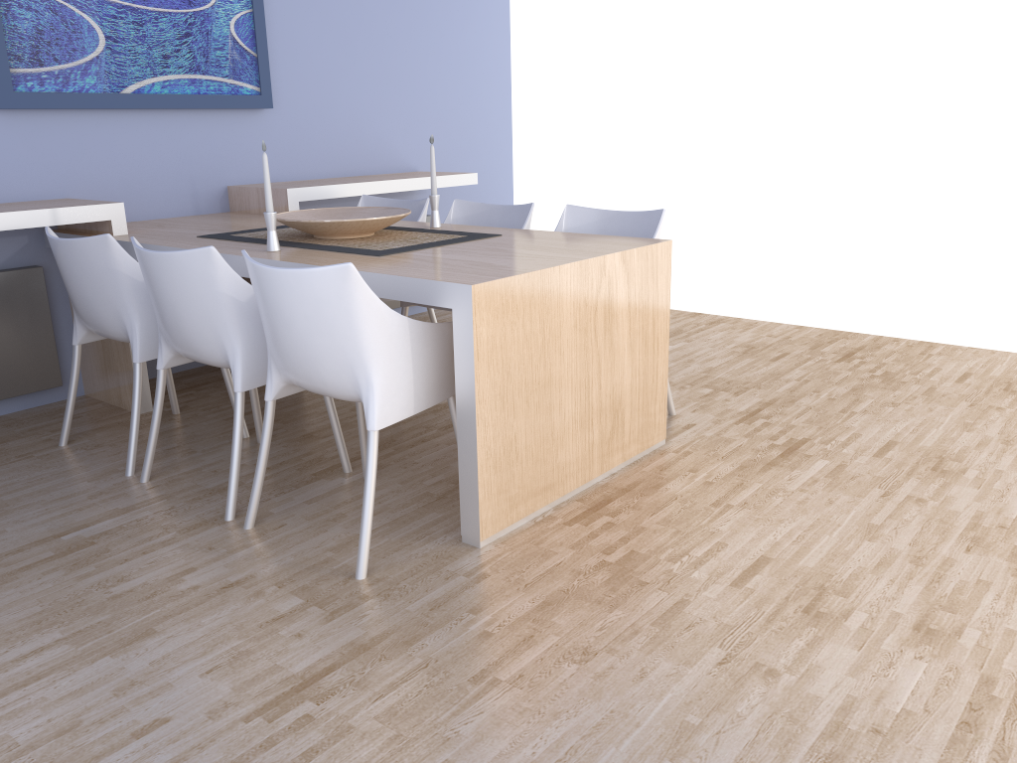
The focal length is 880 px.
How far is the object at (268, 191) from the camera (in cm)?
281.7
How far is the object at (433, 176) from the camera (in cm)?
337.9
